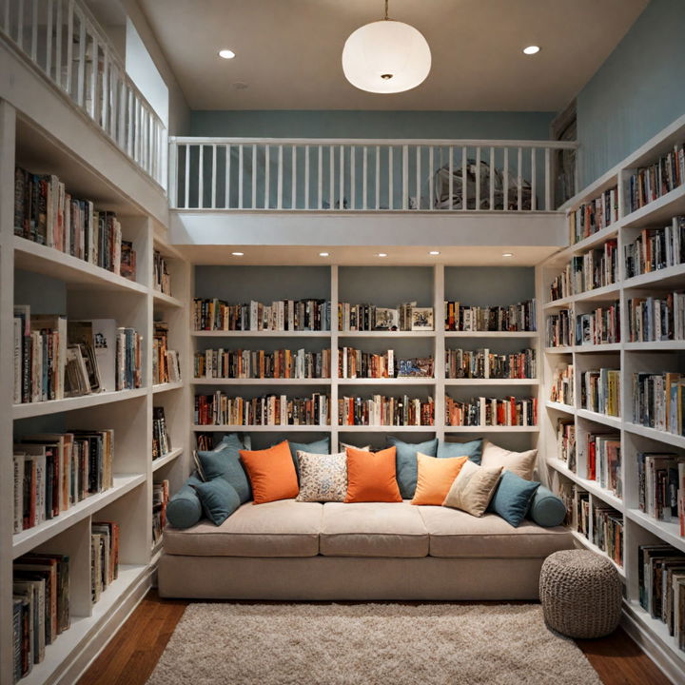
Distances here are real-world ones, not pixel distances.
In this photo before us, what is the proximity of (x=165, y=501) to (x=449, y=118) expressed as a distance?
387 cm

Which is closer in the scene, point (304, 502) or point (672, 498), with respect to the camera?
point (672, 498)

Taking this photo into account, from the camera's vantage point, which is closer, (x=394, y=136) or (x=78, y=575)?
(x=78, y=575)

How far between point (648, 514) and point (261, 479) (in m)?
2.38

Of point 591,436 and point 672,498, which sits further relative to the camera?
point 591,436

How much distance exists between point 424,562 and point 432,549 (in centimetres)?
9

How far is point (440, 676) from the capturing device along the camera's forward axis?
248 cm

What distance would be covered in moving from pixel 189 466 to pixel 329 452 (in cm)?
111

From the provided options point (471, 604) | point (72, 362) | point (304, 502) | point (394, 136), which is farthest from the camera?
point (394, 136)

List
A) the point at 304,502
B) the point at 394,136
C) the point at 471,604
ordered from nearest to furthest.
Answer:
the point at 471,604, the point at 304,502, the point at 394,136

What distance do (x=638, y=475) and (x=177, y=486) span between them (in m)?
3.18

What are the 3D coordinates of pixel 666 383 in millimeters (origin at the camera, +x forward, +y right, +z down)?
(2557, 1491, 191)

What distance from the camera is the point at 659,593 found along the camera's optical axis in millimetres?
2676

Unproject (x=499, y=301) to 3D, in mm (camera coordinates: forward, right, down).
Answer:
(4758, 1349, -355)

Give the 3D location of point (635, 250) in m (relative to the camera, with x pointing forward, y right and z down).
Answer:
(2.88, 1.52, -0.48)

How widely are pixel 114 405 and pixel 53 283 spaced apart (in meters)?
0.78

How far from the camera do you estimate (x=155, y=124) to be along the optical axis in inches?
142

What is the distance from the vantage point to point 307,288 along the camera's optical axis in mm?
4773

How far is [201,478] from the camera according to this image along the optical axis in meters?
3.98

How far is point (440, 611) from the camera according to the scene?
10.3 feet

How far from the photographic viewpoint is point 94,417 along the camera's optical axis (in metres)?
3.32

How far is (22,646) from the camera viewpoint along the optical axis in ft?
6.81

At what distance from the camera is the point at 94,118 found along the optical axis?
250 centimetres
